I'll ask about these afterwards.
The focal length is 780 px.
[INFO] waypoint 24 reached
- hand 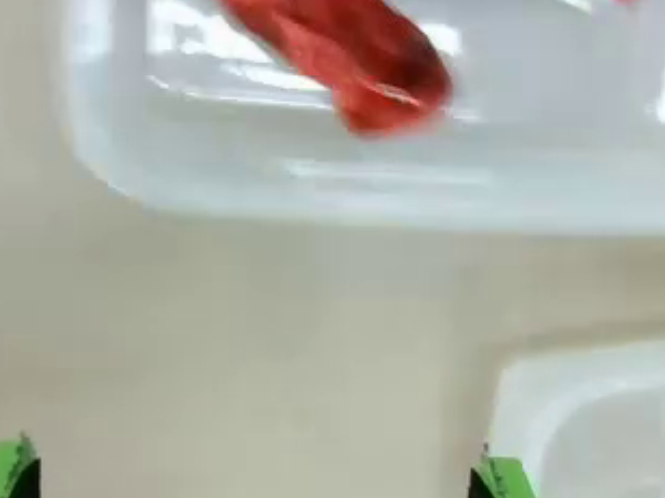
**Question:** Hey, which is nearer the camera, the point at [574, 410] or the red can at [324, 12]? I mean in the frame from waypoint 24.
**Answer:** red can at [324, 12]

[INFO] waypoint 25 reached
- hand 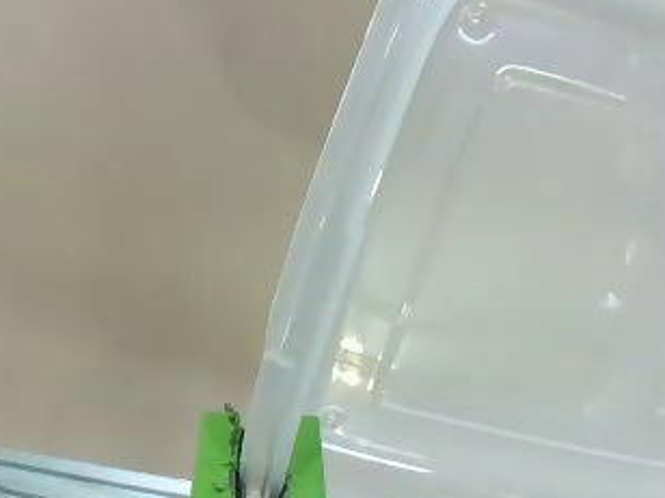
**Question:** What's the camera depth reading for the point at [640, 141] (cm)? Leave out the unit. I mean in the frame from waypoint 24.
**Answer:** 49.2

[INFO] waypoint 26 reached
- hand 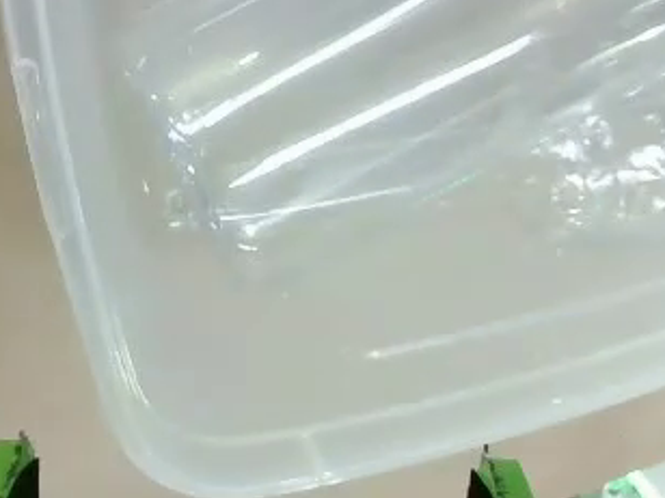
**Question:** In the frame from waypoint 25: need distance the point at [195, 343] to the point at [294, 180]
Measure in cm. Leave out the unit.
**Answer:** 9.2

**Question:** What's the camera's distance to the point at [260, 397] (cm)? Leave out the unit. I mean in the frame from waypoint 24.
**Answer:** 47.5

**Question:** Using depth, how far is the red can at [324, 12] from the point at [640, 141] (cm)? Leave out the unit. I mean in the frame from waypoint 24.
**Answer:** 23.3

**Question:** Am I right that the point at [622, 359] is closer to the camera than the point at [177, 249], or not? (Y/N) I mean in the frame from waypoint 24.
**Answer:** N

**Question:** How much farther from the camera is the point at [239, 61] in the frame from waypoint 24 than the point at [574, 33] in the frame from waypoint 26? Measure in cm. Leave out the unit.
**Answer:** 7.3

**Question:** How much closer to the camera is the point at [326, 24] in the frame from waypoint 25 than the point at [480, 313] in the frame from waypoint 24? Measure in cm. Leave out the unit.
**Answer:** 19.1

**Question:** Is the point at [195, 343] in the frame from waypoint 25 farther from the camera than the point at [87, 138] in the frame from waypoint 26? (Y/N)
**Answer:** Y

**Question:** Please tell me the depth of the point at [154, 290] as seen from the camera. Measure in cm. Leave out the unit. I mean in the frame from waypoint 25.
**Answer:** 34.3

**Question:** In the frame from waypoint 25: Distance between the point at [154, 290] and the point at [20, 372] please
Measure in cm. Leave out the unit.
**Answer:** 8.3

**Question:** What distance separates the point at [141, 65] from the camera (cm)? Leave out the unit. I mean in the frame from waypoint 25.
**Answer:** 30.2

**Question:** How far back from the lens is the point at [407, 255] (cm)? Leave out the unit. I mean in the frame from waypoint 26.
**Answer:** 36.5

